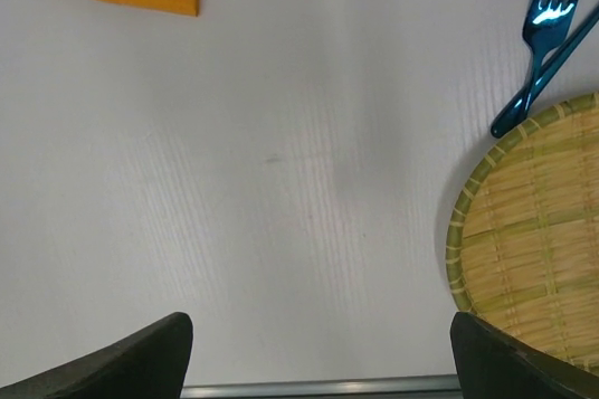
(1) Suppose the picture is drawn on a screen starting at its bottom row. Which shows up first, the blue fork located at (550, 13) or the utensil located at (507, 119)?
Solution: the utensil
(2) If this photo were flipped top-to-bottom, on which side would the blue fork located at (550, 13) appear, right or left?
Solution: right
